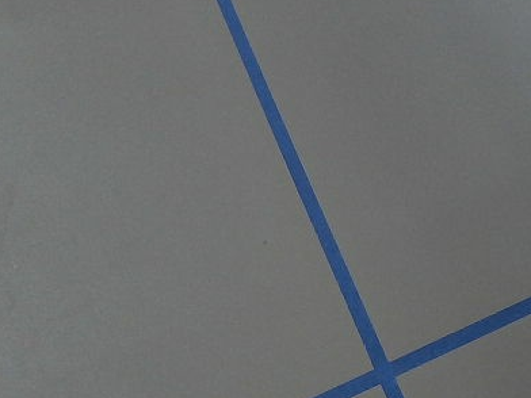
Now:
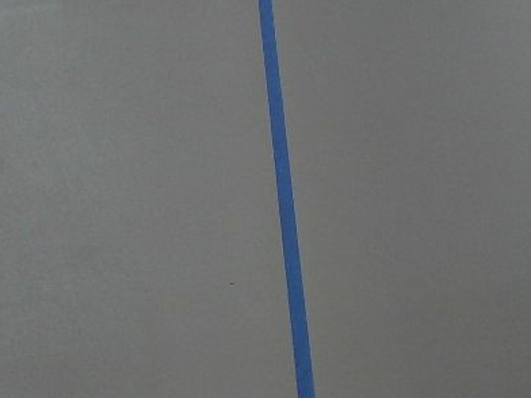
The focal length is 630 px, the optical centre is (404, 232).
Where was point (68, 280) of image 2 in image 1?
[114, 279]
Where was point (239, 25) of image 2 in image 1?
[195, 2]
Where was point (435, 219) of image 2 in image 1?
[432, 138]
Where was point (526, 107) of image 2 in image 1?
[486, 14]
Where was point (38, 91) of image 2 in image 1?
[23, 113]
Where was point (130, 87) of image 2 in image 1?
[111, 87]
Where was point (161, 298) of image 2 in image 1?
[205, 271]
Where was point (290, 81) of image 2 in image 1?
[261, 44]
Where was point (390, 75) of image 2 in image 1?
[353, 14]
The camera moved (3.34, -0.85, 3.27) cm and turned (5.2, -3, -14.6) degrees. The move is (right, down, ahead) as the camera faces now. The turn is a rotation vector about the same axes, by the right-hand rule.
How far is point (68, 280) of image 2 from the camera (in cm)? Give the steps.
Same point in image 1: (114, 279)
Lens distortion: small
Corrected for the turn = (114, 279) rotated by (-5.2, 3, 14.6) degrees = (142, 265)
Shift in x = 142 − 68 = 74 px
Pixels from centre = 142 − 404 = -262 px
Depth = (focal length × move right − pixels from centre × move ahead) / shift = (630 × 3.34 − (-262) × 3.27) / 74 = (2104.2 − (-856.74)) / 74 = 2960.94 / 74 = 40.0 cm
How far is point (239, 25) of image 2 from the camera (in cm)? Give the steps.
Same point in image 1: (195, 2)
Lens distortion: small
Corrected for the turn = (195, 2) rotated by (-5.2, 3, 14.6) degrees = (291, 28)
Shift in x = 291 − 239 = 52 px
Pixels from centre = 291 − 404 = -113 px
Depth = (focal length × move right − pixels from centre × move ahead) / shift = (630 × 3.34 − (-113) × 3.27) / 52 = (2104.2 − (-369.51)) / 52 = 2473.71 / 52 = 47.6 cm
